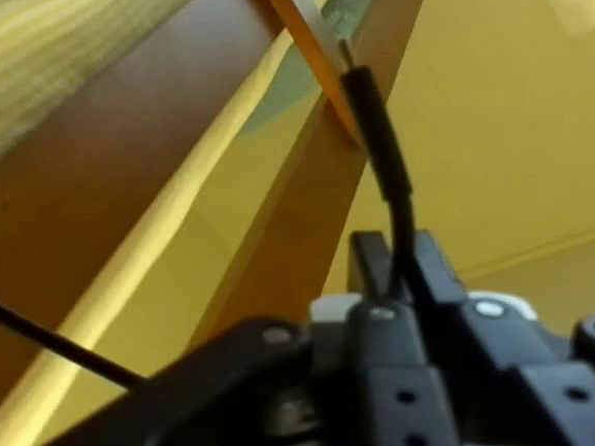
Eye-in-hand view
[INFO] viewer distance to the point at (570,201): 228.0 centimetres.
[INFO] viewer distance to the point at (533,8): 197.9 centimetres.
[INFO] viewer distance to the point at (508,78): 210.7 centimetres.
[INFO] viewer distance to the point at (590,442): 9.1 centimetres.
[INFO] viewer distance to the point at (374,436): 9.2 centimetres.
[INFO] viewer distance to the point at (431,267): 14.7 centimetres.
